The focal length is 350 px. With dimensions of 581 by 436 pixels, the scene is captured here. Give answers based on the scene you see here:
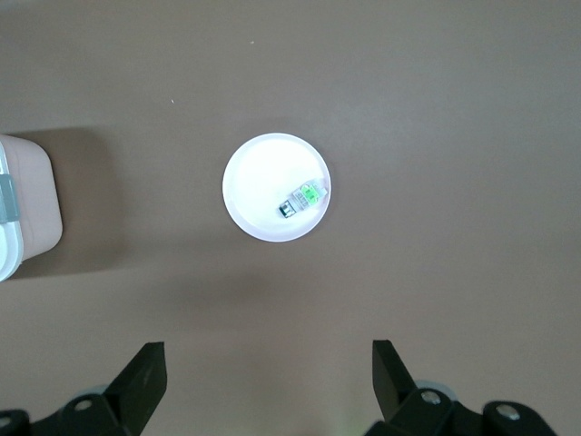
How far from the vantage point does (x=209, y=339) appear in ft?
2.142

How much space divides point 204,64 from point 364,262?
44.0cm

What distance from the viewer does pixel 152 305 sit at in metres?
0.646

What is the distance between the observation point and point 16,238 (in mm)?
481

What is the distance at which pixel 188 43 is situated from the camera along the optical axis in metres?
0.586

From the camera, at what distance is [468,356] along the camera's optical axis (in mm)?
652

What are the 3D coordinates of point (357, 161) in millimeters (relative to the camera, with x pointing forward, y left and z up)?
(608, -111, 101)

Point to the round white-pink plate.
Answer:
(263, 203)

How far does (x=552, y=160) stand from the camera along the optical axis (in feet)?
1.981

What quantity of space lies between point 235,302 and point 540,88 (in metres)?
0.645

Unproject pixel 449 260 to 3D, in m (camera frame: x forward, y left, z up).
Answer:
(0.629, -0.282, -0.073)

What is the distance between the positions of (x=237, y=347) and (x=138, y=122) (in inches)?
17.38

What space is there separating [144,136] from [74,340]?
40.5 cm

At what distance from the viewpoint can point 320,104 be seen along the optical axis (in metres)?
0.597

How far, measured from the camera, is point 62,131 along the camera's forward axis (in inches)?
23.87

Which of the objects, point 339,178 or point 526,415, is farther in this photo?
point 339,178

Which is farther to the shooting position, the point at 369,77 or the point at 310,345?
the point at 310,345

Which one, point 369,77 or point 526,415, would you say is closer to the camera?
point 526,415
